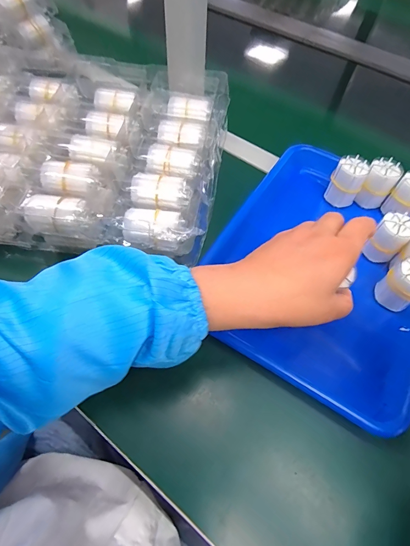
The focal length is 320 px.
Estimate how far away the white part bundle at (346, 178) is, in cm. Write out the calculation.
Edge pixels: (358, 156), (333, 206)
Physical span: about 7.6 cm
Span in the image = sqrt((358 - 333)^2 + (206 - 156)^2) = 56 px
Depth = focal length * physical span / span in the image = 320 * 7.6 / 56 = 43.4 cm
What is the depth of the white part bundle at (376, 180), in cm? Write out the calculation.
Edge pixels: (391, 158), (363, 208)
Physical span: about 7.7 cm
Span in the image = sqrt((391 - 363)^2 + (208 - 158)^2) = 57 px
Depth = focal length * physical span / span in the image = 320 * 7.7 / 57 = 43.2 cm
